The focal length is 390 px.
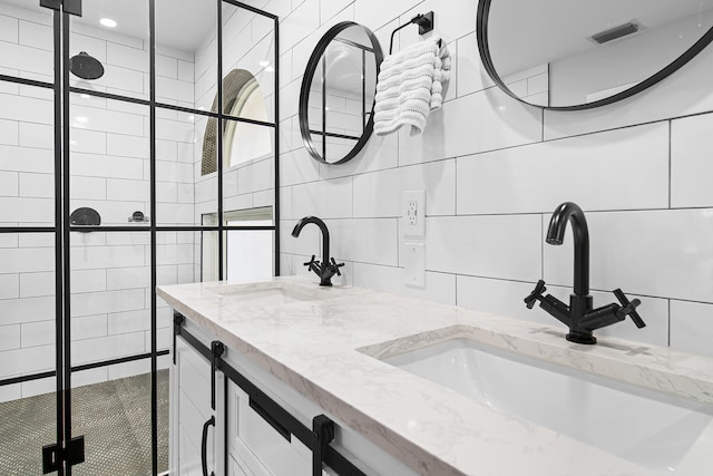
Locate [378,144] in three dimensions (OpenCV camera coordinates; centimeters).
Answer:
(8, -33, 140)

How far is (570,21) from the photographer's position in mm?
856

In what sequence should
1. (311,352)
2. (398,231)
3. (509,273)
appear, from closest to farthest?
1. (311,352)
2. (509,273)
3. (398,231)

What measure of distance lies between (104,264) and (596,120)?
176cm

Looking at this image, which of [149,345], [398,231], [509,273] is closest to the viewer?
[509,273]

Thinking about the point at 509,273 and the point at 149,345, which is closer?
the point at 509,273

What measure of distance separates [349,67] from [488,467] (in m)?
1.46

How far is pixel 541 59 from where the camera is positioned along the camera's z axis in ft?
2.99

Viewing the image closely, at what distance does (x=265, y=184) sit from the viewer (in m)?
2.04

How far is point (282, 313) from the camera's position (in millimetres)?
1019

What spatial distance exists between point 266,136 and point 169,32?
613 mm

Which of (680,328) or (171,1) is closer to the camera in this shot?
(680,328)

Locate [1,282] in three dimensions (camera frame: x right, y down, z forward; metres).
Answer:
(-1.30, 0.16, 1.44)

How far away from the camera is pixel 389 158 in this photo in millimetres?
1349

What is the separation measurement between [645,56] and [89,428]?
2109 mm

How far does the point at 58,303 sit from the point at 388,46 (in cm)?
157

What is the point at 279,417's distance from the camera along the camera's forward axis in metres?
0.71

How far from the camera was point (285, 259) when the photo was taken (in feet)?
6.55

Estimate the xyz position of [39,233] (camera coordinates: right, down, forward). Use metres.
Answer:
(-1.20, -0.02, 1.49)

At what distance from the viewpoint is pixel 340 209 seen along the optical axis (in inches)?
63.0

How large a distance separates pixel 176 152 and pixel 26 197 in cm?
57

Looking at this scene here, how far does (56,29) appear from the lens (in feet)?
4.96

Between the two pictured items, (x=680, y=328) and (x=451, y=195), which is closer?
(x=680, y=328)
